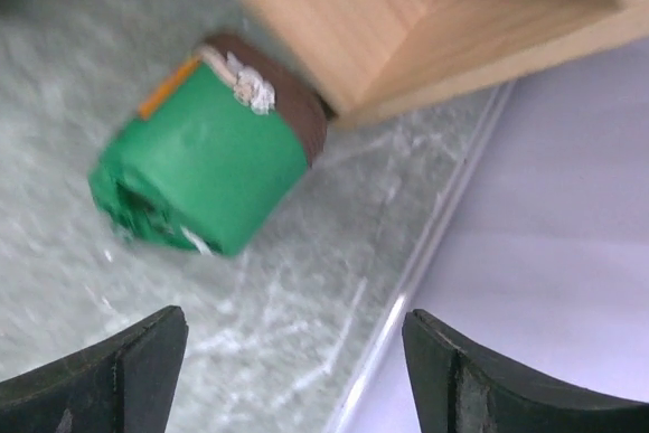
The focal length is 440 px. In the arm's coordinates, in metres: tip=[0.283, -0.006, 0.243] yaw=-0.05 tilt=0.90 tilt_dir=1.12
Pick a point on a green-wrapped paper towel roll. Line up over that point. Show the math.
Green-wrapped paper towel roll: at (229, 132)
Where the gripper would land: (179, 262)
Error right in the picture ≈ 0.014 m
Error up in the picture ≈ 0.087 m
Picture right, in the arm's axes = (cos(yaw), sin(yaw)) = (cos(-0.05), sin(-0.05)) = (0.999, -0.050)
Picture up, in the arm's axes = (-sin(yaw), cos(yaw)) = (0.050, 0.999)
Move = error right × picture right + error up × picture up = 0.014 × (0.999, -0.050) + 0.087 × (0.050, 0.999) = (0.018, 0.086) m
Goal = tip + move = (0.283, -0.006) + (0.018, 0.086) = (0.301, 0.080) m
Length of the move = √(0.018² + 0.086²) = 0.088 m
Lined up before moving (within 0.02 m)? 0.088 ≥ 0.02, so no
